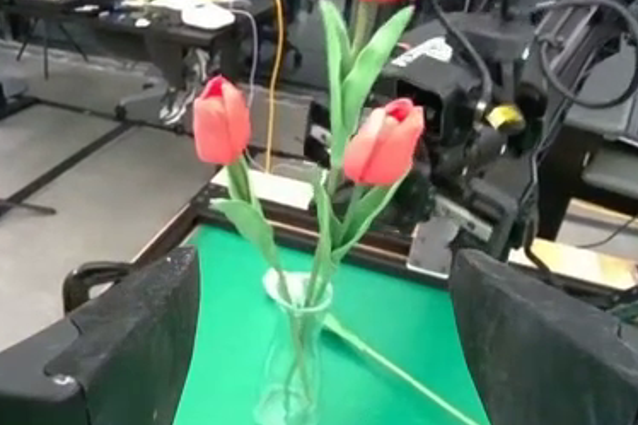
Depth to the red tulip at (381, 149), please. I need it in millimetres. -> 264 millimetres
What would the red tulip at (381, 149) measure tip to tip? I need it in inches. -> 1.8 inches
